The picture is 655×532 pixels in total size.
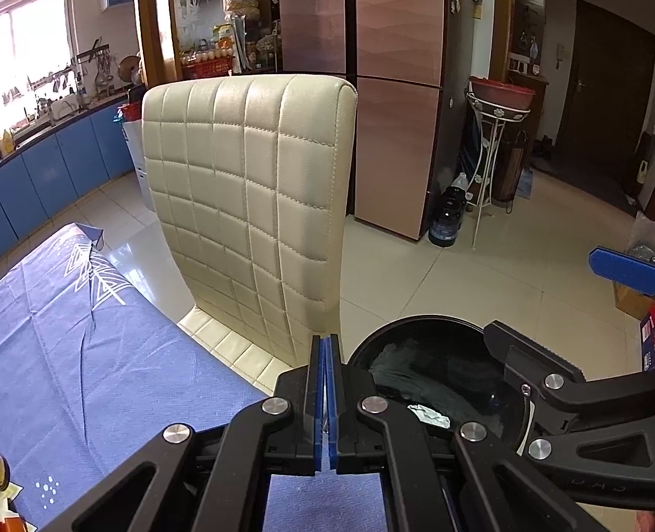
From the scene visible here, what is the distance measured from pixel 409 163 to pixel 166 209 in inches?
43.86

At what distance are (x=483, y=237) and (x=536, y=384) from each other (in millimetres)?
1738

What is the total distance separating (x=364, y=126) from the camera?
1.342 meters

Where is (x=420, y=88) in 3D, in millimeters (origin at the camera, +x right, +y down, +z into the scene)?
(373, -711, 1080)

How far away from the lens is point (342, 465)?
0.213ft

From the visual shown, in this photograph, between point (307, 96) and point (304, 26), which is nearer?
point (307, 96)

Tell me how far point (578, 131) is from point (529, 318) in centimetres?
289.2

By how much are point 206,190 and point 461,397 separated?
49.9 centimetres

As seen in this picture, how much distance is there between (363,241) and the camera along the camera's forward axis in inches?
63.23

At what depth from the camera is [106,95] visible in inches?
91.47

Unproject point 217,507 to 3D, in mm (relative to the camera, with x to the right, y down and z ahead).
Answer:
(-20, 45, 43)

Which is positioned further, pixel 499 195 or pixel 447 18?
pixel 499 195

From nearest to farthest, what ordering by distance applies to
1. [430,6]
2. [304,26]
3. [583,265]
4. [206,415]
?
[206,415]
[430,6]
[304,26]
[583,265]

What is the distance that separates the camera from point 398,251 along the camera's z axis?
153.7cm

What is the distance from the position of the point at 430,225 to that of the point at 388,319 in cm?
65.9

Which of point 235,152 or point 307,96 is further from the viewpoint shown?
point 235,152

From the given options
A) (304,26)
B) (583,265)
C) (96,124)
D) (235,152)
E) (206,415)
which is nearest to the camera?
(206,415)

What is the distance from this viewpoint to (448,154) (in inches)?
57.77

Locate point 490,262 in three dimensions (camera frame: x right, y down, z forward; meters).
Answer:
(0.834, -0.015, 1.463)

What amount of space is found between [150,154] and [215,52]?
1.305m

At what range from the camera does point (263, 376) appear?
579mm

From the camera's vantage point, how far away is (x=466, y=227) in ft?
5.534

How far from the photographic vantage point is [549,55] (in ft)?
7.212
